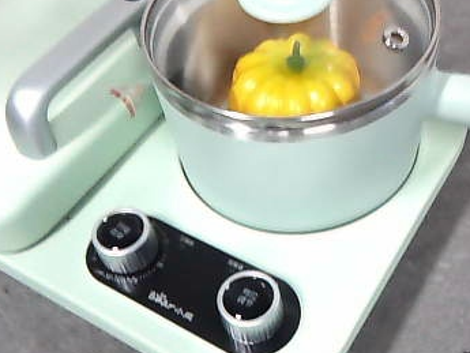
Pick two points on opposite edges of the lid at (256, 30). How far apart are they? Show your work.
True size ≈ 15.5 cm
Endpoints: (143, 30), (436, 30)
Size in the image = 436 − 143 = 293 px
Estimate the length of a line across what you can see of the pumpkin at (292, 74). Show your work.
True size ≈ 7.7 cm
Endpoints: (232, 74), (360, 74)
Size in the image = 360 − 232 = 128 px
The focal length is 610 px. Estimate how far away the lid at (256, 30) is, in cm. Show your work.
Distance = focal length × true size ÷ size in the image = 610 × 15.5 ÷ 293 = 32.3 cm
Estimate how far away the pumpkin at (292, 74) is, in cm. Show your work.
Distance = focal length × true size ÷ size in the image = 610 × 7.7 ÷ 128 = 36.7 cm
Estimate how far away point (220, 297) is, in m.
0.313
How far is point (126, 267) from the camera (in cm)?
34.0
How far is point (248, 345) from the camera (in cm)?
31.5
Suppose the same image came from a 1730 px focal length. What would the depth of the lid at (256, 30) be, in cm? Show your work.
Distance = focal length × true size ÷ size in the image = 1730 × 15.5 ÷ 293 = 91.5 cm
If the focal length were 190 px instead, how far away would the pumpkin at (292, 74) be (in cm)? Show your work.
Distance = focal length × true size ÷ size in the image = 190 × 7.7 ÷ 128 = 11.4 cm
